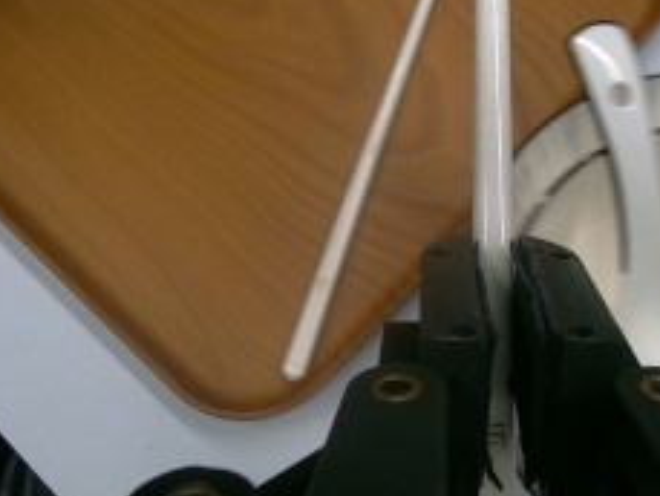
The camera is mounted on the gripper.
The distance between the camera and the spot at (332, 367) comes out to 0.213 m.
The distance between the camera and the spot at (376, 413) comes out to 0.067 m.
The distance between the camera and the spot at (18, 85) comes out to 0.271 m.
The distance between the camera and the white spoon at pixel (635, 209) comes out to 0.160 m.
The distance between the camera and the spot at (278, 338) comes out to 0.226 m.
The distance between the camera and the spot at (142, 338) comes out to 0.231 m.
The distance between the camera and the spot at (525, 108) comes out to 0.243 m.
